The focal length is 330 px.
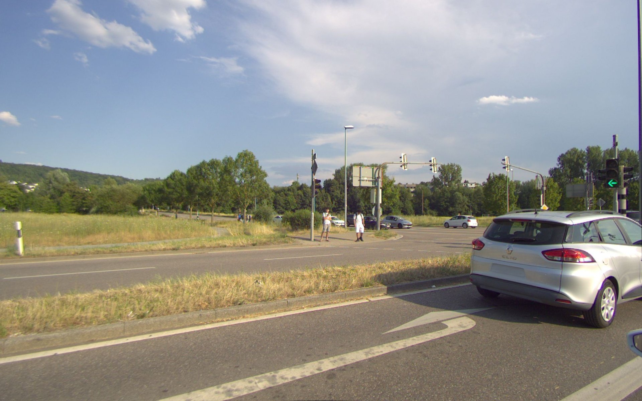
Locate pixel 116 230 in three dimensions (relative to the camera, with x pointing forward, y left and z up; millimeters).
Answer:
(18433, 11571, -1495)

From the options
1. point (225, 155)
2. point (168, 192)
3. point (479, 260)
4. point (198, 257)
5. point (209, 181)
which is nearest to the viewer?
point (479, 260)

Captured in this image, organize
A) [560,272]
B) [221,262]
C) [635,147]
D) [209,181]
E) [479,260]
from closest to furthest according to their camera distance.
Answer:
[560,272], [479,260], [221,262], [635,147], [209,181]

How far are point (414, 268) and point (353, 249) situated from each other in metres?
5.67

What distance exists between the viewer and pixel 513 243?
429cm

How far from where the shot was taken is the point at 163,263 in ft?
29.5

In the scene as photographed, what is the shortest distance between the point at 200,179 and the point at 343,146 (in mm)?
26944

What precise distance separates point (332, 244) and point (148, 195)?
7357 centimetres

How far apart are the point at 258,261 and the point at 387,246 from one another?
20.1 ft

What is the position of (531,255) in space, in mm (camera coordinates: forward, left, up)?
(4046, -2557, -619)

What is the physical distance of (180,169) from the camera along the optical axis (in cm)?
5620

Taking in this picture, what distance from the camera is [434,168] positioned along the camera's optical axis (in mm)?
29467

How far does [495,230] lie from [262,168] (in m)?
37.0

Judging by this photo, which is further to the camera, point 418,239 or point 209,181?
point 209,181

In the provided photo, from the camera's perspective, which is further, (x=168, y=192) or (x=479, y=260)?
(x=168, y=192)

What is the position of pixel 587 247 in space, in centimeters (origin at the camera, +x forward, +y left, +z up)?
(422, -339, -55)

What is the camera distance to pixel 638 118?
14.4m

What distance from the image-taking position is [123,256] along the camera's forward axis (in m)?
10.7

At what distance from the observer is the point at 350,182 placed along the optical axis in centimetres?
2572

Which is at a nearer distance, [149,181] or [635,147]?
[635,147]

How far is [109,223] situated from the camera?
20.4m

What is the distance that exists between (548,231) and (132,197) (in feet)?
288

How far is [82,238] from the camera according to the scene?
16.8 metres
